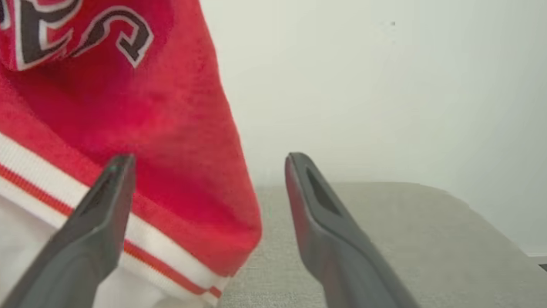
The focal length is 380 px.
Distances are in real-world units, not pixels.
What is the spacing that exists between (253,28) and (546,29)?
0.480 metres

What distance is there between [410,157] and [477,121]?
0.422 feet

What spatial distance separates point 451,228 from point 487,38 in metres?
0.344

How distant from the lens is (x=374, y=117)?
0.665m

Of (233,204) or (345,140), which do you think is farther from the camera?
(345,140)

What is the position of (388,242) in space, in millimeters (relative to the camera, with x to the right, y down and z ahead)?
(120, 92, 428)

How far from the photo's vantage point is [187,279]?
147 mm

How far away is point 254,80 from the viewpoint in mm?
594

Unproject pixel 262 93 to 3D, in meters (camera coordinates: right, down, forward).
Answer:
(-0.018, -0.097, 0.607)

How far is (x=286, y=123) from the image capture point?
0.639m

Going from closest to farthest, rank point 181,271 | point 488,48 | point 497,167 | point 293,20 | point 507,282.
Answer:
point 181,271, point 507,282, point 293,20, point 488,48, point 497,167

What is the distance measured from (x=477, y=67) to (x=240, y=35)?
1.297ft

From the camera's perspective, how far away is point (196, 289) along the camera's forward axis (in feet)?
0.503

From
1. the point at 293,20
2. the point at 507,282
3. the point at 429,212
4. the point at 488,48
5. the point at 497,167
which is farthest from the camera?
the point at 497,167

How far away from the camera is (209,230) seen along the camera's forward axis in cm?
15.6

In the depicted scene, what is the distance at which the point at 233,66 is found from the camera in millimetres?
575

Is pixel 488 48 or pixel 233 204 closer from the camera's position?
pixel 233 204

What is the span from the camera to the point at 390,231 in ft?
1.463

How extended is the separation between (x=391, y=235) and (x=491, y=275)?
0.313 ft

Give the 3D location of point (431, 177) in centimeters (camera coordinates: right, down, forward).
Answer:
(28.5, 4.0, 74.4)

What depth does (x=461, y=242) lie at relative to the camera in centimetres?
45.2

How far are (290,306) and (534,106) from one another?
2.045 ft

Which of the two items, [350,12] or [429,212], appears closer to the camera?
[429,212]
